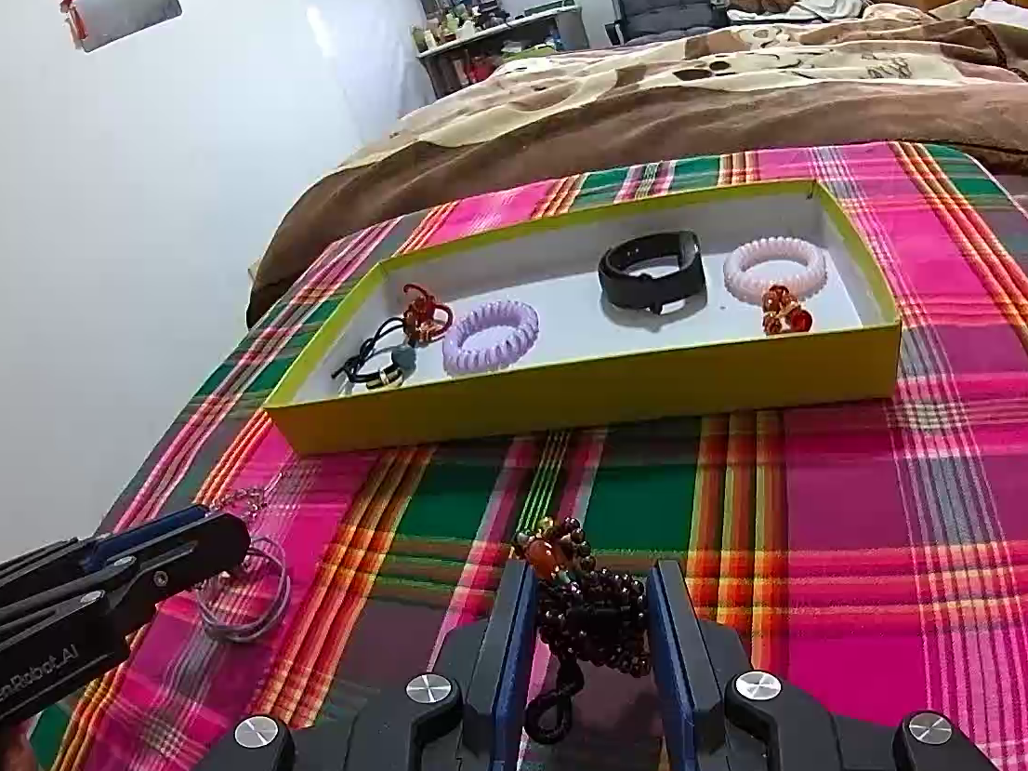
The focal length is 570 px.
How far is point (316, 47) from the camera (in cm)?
165.8
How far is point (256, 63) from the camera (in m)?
1.405
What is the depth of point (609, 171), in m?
0.453
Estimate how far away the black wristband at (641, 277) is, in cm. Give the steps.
Real size ≈ 5.0 cm
Edge pixels: (602, 287), (702, 262)
Size in the image = √((702 − 602)² + (287 − 262)²) = 103 px
Distance from the camera = focal length × real size ÷ size in the image = 570 × 5.0 ÷ 103 = 27.7 cm
